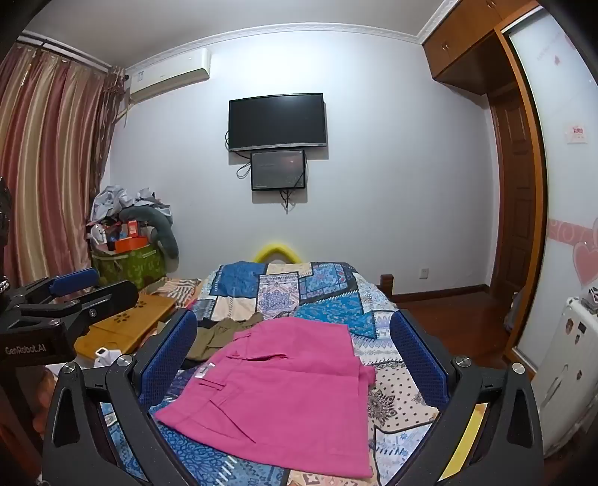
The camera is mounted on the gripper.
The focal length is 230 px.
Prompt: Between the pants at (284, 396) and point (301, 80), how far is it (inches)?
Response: 78.1 in

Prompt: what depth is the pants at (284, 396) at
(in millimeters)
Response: 324 mm

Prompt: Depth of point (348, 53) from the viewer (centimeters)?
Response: 141.3 cm

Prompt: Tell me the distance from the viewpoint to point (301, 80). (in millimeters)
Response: 1501 mm

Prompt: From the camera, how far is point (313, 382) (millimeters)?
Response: 371 mm

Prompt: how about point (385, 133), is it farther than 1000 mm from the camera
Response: Yep

